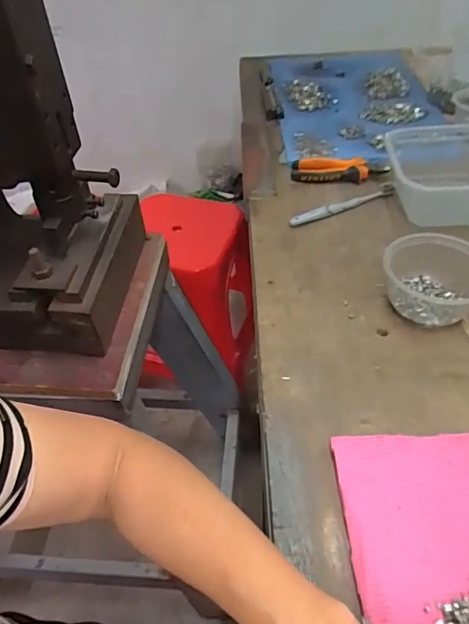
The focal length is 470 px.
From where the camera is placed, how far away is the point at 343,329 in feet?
1.715

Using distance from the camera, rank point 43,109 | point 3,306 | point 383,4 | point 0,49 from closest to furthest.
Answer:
point 0,49
point 43,109
point 3,306
point 383,4

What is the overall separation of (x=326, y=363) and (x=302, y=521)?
166 mm

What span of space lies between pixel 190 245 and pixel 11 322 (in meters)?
0.579

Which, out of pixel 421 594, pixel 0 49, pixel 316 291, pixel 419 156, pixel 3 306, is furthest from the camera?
pixel 419 156

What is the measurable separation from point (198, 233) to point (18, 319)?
1.955ft

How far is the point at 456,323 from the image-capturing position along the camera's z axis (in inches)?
20.05

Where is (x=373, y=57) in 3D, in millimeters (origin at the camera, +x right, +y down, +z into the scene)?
(321, -588, 1075)

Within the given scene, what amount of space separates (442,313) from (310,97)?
579mm

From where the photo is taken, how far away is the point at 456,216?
643mm

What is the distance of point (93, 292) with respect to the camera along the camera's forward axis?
0.524 metres

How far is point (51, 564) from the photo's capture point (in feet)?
2.789

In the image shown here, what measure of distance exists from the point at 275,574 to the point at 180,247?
2.788ft

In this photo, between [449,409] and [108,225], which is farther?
[108,225]

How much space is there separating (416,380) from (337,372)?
0.078 meters

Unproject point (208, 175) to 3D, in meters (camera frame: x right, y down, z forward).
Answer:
(-0.091, -0.479, 1.626)

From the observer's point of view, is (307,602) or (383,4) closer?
(307,602)

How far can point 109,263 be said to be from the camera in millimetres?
560

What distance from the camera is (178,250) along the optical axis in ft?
3.506

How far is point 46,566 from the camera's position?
0.850m

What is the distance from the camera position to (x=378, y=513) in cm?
37.3

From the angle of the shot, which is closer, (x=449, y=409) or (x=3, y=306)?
(x=449, y=409)

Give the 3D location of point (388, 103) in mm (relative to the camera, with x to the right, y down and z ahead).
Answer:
(289, -392, 873)
